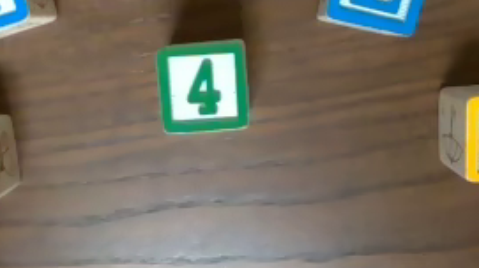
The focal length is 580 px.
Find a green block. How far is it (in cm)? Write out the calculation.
Position in the image: (202, 67)
Edges: (159, 91), (247, 83)
Size in the image = √((247 − 159)² + (91 − 83)²) = 88 px
True size ≈ 3.0 cm
Distance from the camera = focal length × true size / size in the image = 580 × 3.0 / 88 = 19.8 cm
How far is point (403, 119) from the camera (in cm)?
22.6
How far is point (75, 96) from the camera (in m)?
0.231
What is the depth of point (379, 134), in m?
0.227
